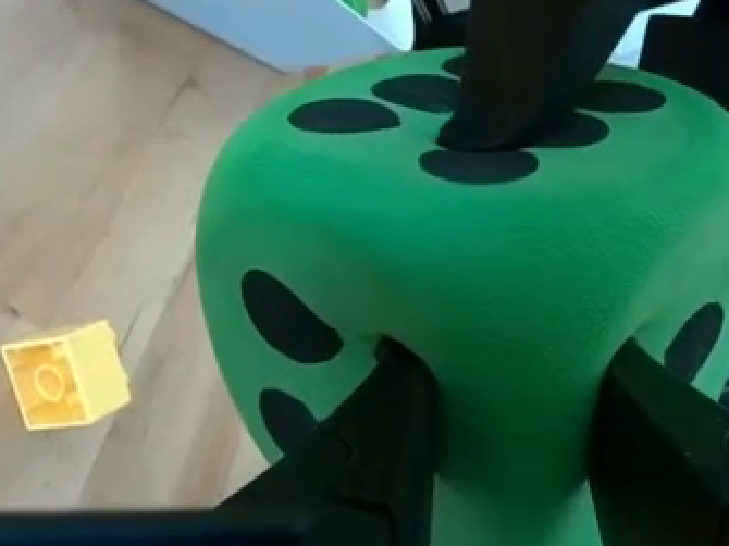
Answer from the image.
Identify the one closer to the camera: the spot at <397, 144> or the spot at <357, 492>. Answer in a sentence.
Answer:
In the comparison between the spot at <397, 144> and the spot at <357, 492>, the closer to the camera is the spot at <357, 492>.
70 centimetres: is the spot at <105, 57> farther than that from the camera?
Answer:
No
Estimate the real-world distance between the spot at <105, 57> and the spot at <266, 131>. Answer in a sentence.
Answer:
The distance separating the spot at <105, 57> and the spot at <266, 131> is roughly 25.9 centimetres.
